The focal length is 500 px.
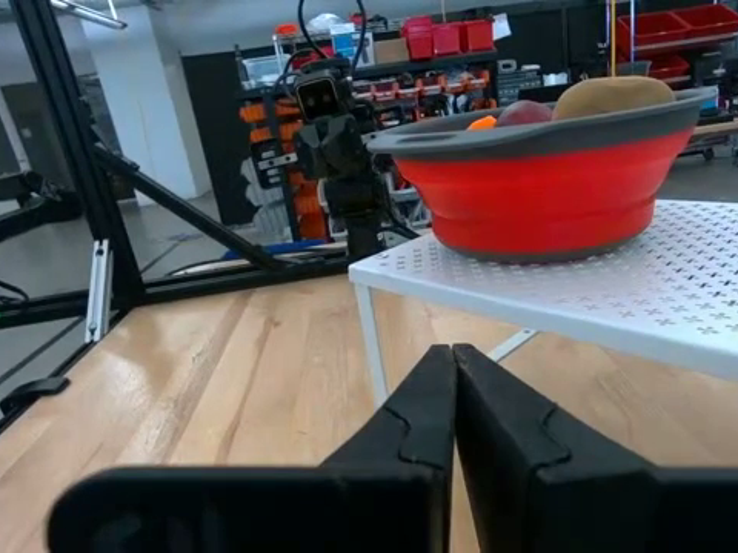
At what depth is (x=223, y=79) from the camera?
482.7 cm

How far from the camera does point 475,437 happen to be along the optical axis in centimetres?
8.0

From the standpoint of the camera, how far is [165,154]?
5.071 m

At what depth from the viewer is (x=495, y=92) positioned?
8.103ft

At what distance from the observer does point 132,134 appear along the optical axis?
5025 millimetres

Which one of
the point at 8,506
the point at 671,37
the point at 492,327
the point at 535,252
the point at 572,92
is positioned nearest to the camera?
the point at 535,252

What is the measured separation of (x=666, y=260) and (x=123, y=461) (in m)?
0.418

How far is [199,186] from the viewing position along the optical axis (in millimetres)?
5186

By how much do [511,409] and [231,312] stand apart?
65.1cm

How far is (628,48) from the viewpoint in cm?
463.2

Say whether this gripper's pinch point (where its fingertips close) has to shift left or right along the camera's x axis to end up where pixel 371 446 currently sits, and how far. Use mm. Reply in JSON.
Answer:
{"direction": "left", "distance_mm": 17}

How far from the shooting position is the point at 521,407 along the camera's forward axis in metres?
0.072

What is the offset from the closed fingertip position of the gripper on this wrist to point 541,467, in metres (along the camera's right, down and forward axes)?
(0.002, 0.003, -0.052)

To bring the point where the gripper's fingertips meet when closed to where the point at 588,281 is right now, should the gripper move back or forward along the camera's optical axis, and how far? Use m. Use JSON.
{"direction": "forward", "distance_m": 0.141}

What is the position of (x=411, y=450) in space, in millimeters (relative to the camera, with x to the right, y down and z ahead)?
(5, 21, 61)

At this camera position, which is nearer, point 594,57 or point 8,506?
point 8,506

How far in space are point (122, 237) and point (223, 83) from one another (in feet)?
15.003

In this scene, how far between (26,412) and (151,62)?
16.861ft

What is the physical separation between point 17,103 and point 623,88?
5698 mm

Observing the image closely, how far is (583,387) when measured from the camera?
393 mm

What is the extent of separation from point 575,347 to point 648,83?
252 millimetres

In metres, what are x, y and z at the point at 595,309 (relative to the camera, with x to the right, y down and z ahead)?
(0.103, 0.015, 0.219)

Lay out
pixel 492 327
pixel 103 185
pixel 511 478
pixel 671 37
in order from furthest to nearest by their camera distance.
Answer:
pixel 671 37 → pixel 103 185 → pixel 492 327 → pixel 511 478

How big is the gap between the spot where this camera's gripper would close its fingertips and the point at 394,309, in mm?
499

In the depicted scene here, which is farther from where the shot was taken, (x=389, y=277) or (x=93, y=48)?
(x=93, y=48)

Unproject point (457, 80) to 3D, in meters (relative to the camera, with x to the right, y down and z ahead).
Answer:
(0.444, -0.976, 2.464)
